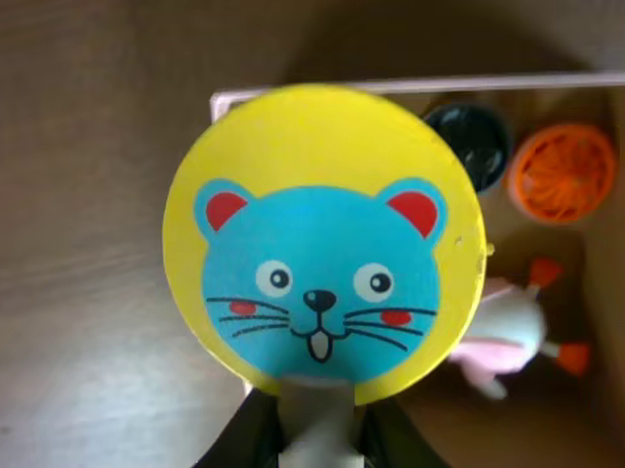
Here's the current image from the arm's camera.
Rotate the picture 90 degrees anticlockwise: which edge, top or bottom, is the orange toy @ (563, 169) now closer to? Top
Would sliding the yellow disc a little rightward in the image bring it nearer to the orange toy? Yes
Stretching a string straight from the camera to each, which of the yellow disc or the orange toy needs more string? The orange toy
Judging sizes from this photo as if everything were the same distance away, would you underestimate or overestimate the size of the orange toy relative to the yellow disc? Underestimate
